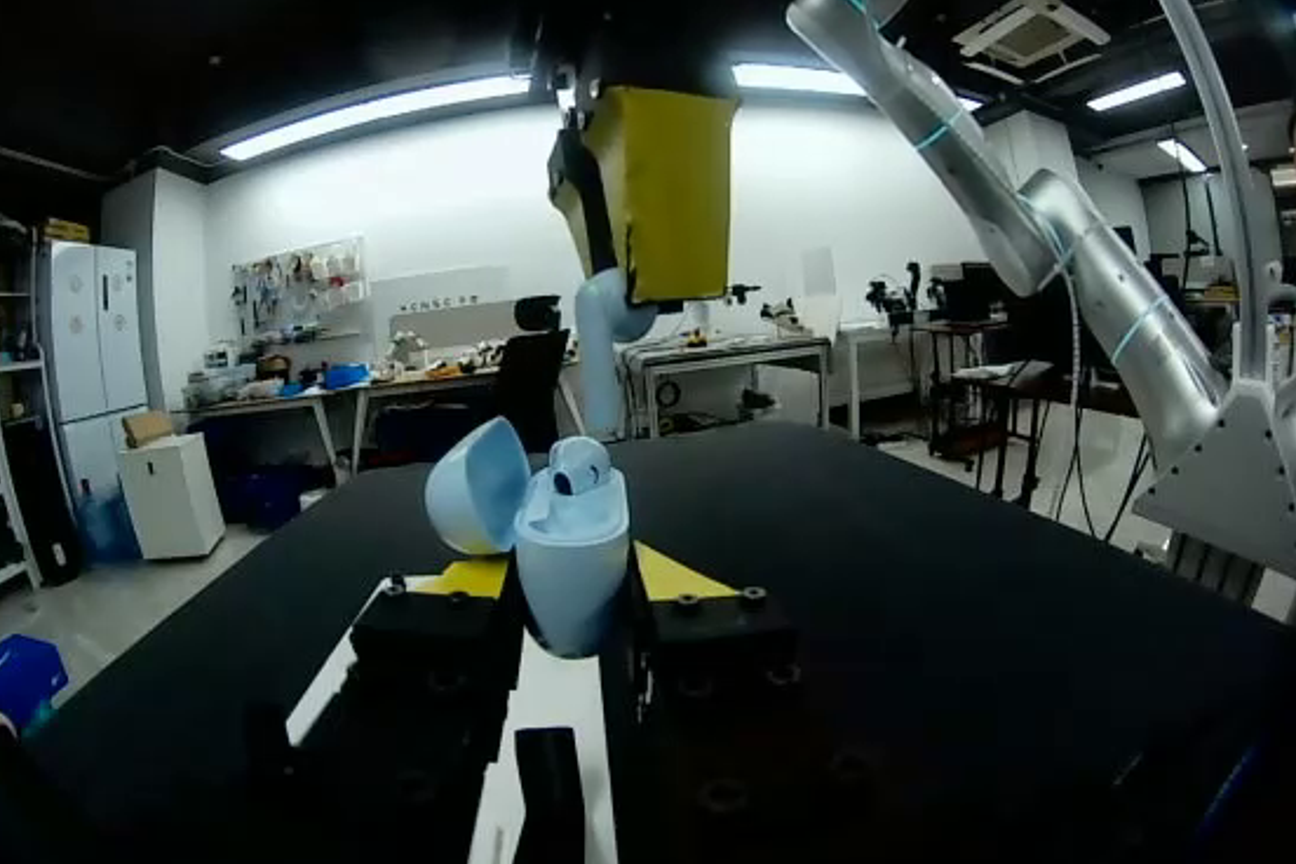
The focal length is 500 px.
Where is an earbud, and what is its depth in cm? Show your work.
Location: (576, 461)
Endpoints: (550, 466), (611, 466)
Size in pixels = 611 - 550 = 61 px
Real size ≈ 1.4 cm
Depth = focal length × real size / size in pixels = 500 × 1.4 / 61 = 11.5 cm
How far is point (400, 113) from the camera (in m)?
2.972
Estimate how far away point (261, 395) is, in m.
2.626
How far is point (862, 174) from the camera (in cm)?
304.8
